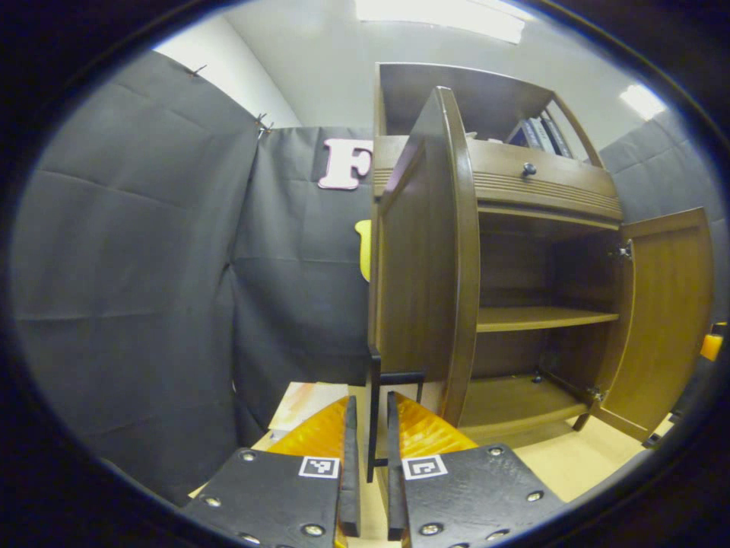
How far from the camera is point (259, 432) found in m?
0.81

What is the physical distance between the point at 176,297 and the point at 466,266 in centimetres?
79.8

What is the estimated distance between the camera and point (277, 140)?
102.8cm

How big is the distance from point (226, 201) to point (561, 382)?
1373mm

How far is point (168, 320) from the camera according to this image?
549 mm

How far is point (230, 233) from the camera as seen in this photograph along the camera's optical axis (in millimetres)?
839

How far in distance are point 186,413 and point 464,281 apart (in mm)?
894

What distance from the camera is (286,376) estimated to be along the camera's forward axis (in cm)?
85.5

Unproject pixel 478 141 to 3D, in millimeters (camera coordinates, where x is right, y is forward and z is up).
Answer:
(215, 362, 288)

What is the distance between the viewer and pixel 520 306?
591 millimetres

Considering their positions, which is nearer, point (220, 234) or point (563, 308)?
point (563, 308)

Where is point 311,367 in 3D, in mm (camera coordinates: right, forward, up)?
(-210, 869, -414)

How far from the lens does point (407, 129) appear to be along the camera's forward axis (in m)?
0.80

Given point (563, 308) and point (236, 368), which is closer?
point (563, 308)

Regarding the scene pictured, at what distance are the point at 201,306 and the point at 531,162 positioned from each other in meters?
1.01

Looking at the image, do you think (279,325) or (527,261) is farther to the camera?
(279,325)

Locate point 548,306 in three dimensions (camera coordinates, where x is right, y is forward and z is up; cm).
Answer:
(55.7, 58.1, -10.9)

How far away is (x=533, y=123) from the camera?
484 millimetres

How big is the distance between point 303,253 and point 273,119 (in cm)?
115.9

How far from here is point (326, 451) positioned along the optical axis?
7.5cm

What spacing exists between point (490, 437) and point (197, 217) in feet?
3.62

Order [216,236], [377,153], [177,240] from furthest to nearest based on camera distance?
[216,236] > [177,240] > [377,153]

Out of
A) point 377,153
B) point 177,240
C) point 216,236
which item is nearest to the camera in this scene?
point 377,153
